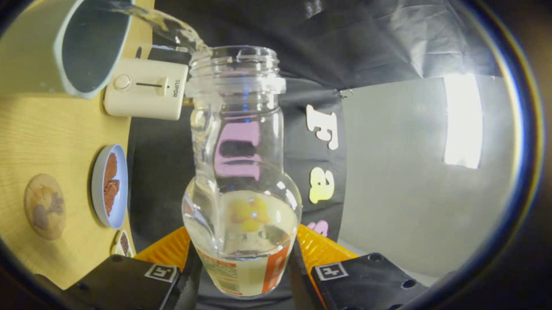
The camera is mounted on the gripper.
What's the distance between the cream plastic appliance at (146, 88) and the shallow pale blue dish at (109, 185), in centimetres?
about 22.4 cm

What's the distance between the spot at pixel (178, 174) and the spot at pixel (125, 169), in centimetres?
about 35.5 cm

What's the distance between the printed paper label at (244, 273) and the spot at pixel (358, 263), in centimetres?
about 6.1 cm

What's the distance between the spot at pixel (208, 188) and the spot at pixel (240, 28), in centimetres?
about 89.2 cm

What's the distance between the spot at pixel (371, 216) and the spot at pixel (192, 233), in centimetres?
about 179.8 cm

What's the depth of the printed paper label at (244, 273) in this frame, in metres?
about 0.084 m

